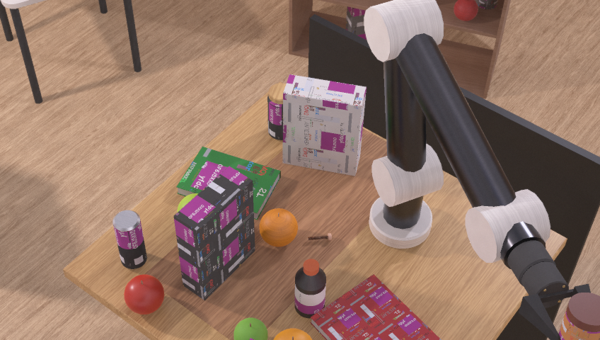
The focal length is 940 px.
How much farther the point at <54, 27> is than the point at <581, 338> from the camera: 2.28 m.
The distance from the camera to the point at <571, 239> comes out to 2.18 m.
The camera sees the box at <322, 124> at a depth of 2.00 m.
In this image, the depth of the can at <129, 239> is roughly 1.85 m.
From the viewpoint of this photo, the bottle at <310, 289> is 1.78 m away.
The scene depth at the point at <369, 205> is 2.05 m.
